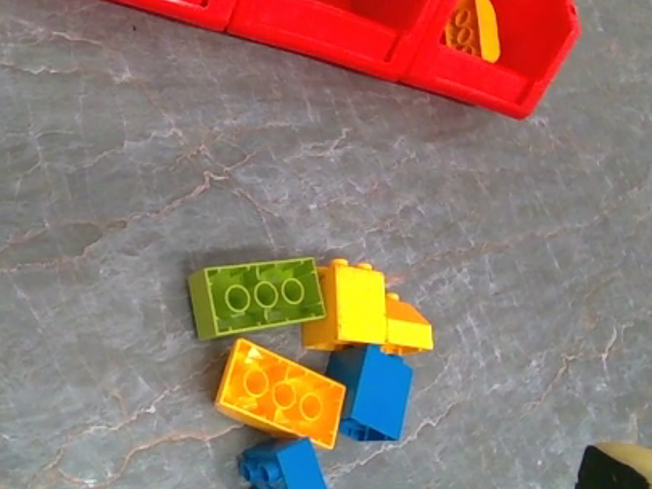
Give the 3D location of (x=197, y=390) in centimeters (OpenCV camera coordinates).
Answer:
(-6.1, 6.9, 29.4)

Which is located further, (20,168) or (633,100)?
(633,100)

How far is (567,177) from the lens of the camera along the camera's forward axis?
1.749 ft

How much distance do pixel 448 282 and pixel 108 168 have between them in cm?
22.6

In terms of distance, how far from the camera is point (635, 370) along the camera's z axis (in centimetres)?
51.1

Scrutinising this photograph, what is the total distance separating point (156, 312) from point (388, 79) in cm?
20.9

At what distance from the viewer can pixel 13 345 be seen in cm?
25.0

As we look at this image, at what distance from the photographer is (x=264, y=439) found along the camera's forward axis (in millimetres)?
306

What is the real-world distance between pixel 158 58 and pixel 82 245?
0.12m

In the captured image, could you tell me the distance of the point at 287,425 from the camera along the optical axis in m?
0.29

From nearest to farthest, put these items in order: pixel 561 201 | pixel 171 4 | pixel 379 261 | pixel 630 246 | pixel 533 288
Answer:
pixel 171 4
pixel 379 261
pixel 533 288
pixel 561 201
pixel 630 246

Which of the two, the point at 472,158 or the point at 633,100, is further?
the point at 633,100

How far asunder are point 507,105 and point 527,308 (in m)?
0.14

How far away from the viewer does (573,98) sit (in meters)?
0.57

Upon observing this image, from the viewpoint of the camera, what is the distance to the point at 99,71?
1.010 ft

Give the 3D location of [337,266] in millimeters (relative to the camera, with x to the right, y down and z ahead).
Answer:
(5, 11, 325)

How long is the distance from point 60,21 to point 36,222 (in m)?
0.11

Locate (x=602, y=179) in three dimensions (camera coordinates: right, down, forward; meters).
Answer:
(0.233, -0.055, 0.565)

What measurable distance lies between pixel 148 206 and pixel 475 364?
0.23 metres

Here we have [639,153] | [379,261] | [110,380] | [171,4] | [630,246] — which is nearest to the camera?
[110,380]

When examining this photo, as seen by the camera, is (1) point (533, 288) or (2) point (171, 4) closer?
(2) point (171, 4)

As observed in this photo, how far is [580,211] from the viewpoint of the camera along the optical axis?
529 mm

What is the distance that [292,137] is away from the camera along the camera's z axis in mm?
372
